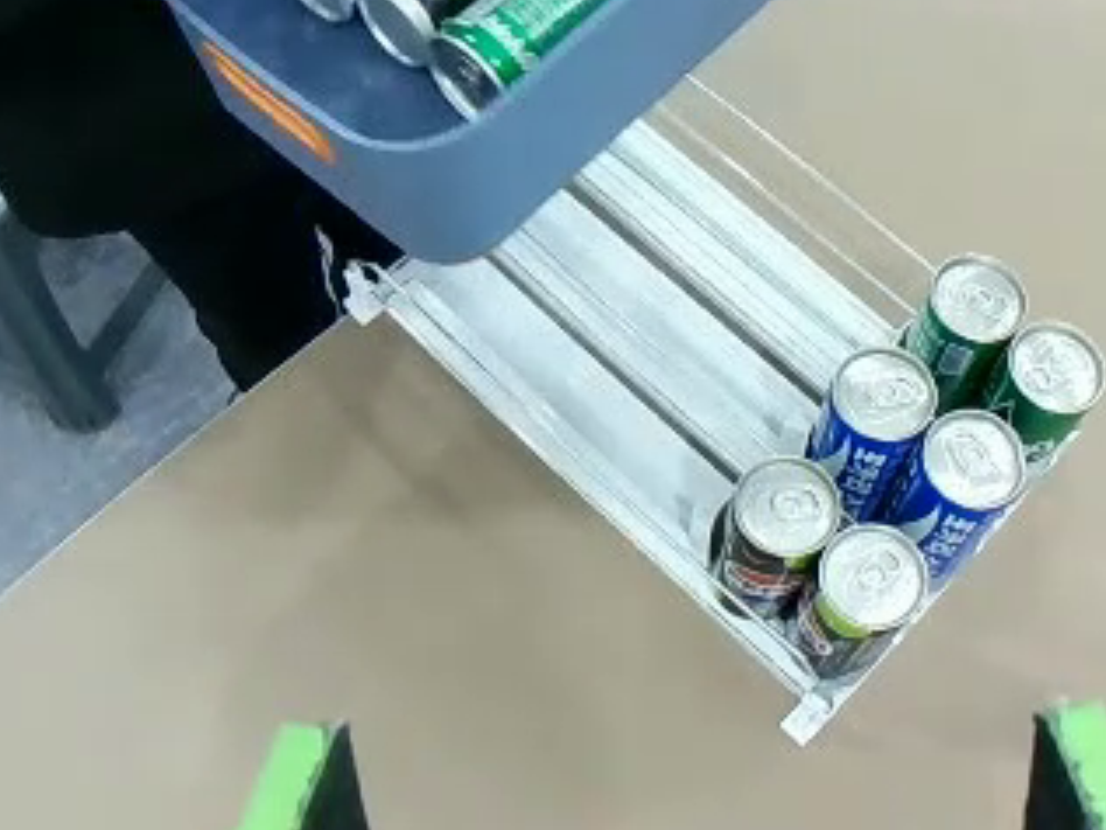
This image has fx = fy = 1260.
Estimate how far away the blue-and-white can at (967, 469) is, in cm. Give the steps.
True size ≈ 7.1 cm
Edges: (913, 537), (1004, 426)
Apparent size = √((1004 − 913)² + (537 − 426)²) = 144 px
Distance from the camera = focal length × true size ÷ apparent size = 1260 × 7.1 ÷ 144 = 62.1 cm
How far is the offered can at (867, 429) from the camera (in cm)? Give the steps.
True size ≈ 4.7 cm
Edges: (827, 406), (912, 455)
Apparent size = √((912 − 827)² + (455 − 406)²) = 98 px
Distance from the camera = focal length × true size ÷ apparent size = 1260 × 4.7 ÷ 98 = 60.4 cm
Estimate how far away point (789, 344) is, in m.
0.766
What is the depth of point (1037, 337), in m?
0.624
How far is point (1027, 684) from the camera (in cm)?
68.4
